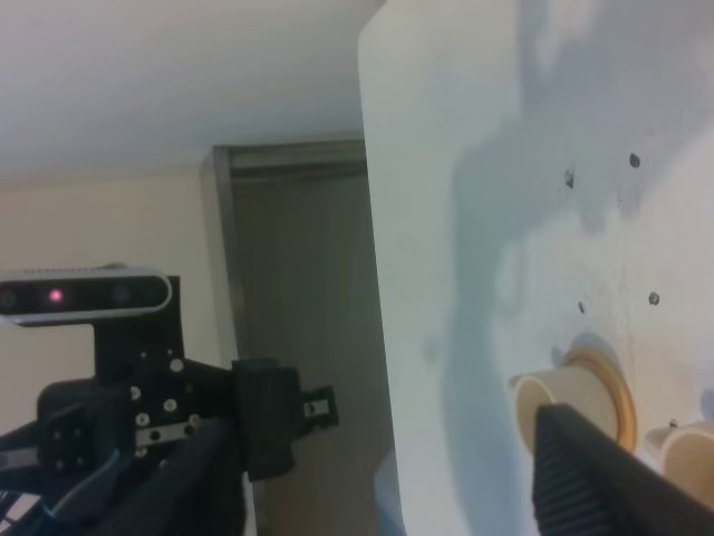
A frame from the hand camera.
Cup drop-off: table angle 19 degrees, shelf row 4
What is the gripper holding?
The gripper isn't holding anything.
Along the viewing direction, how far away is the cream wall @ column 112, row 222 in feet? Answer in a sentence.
In this image, the depth of the cream wall @ column 112, row 222 is roughly 4.9 ft.
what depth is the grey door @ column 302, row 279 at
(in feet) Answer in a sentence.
From where the picture was taken, the grey door @ column 302, row 279 is about 5.1 ft away.
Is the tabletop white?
Yes, it's white.
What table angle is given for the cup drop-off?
19 degrees.
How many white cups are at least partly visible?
Two.
